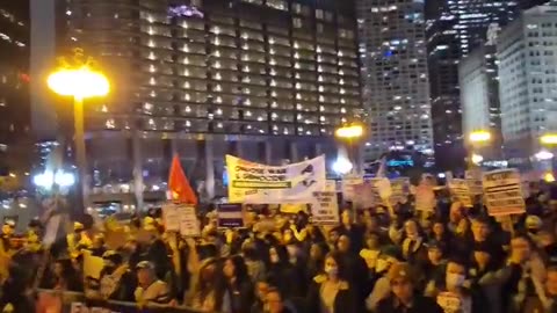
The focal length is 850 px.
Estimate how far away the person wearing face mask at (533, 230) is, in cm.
1007.0
